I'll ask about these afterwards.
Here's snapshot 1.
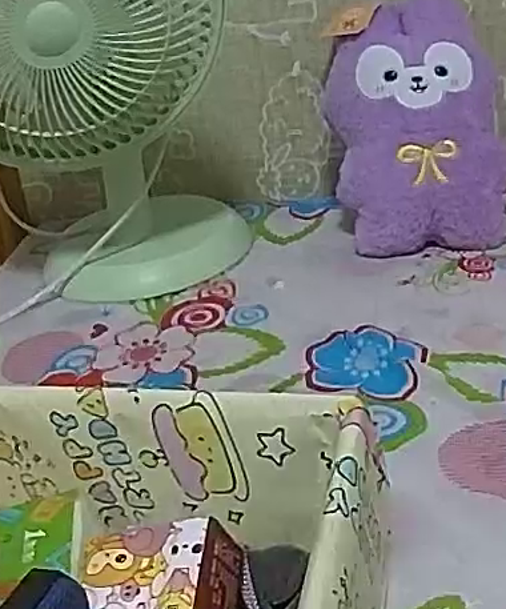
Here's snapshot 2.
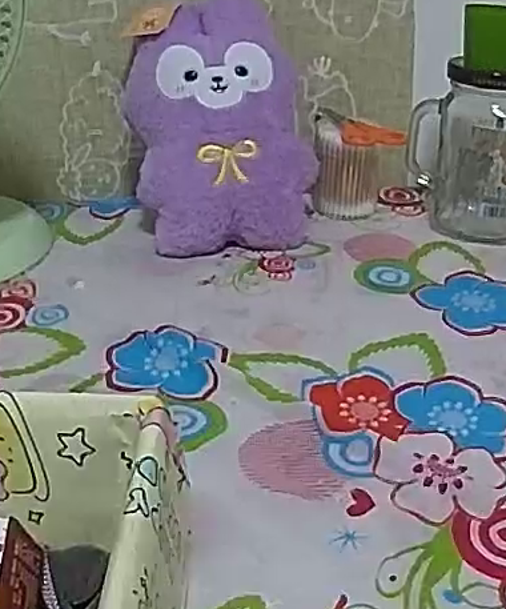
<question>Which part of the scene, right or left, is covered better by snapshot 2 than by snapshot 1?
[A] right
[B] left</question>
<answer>[A] right</answer>
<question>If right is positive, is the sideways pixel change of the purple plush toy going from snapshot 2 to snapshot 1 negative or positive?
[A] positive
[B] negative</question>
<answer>[A] positive</answer>
